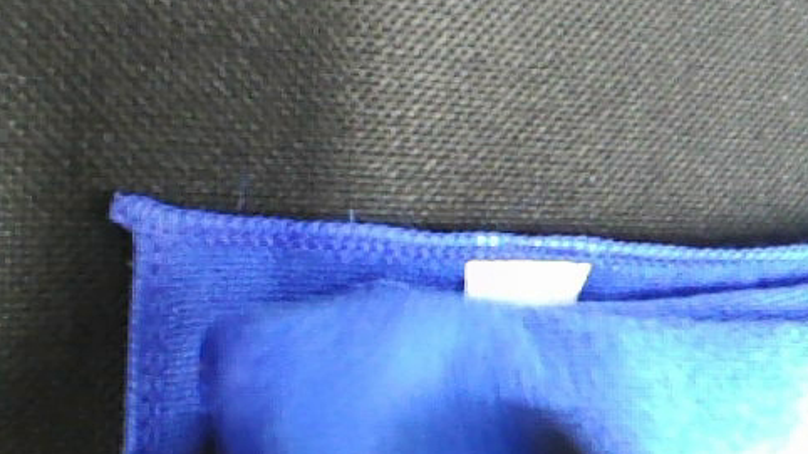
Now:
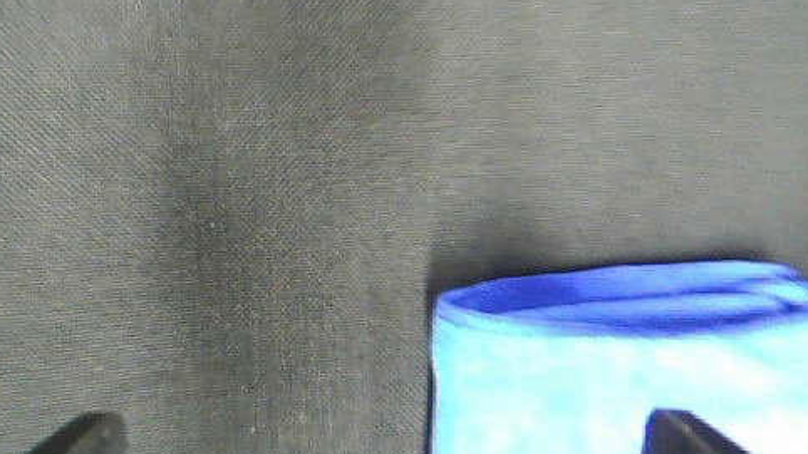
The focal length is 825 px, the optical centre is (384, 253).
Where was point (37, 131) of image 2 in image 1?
out of view
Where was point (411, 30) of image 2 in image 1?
out of view
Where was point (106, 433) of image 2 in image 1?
on the gripper
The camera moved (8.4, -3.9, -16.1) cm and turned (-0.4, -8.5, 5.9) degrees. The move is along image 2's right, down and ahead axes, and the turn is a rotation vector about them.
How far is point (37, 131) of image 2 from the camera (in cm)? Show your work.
Same point in image 1: out of view, so can't triangulate
Depth by eye ≈ 28.5 cm
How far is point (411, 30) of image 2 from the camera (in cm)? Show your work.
Same point in image 1: out of view, so can't triangulate
Depth by eye ≈ 30.9 cm
